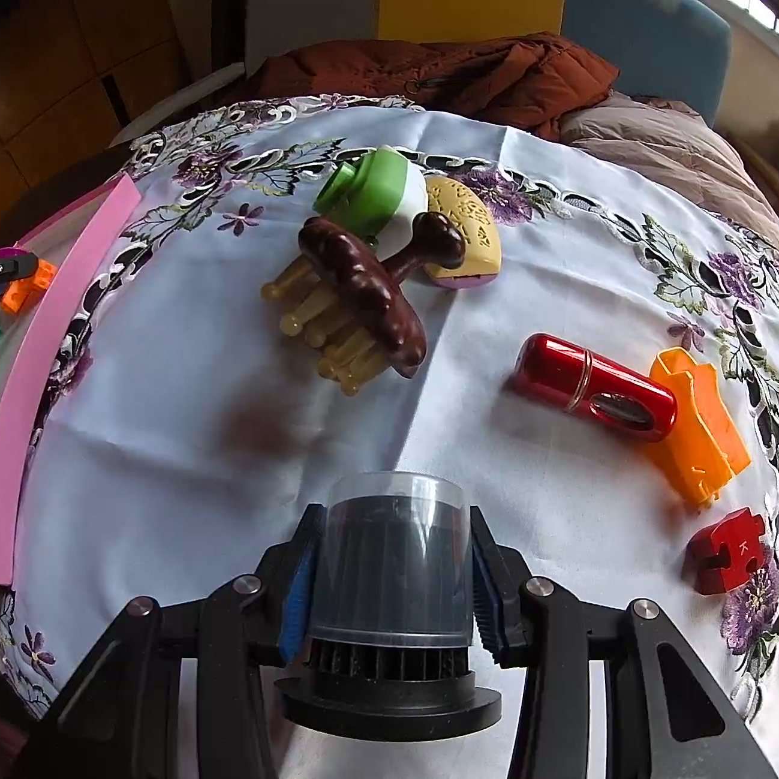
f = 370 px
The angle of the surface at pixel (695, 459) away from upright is 11°.
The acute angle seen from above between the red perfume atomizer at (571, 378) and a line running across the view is 22°.
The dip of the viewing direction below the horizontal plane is 63°.
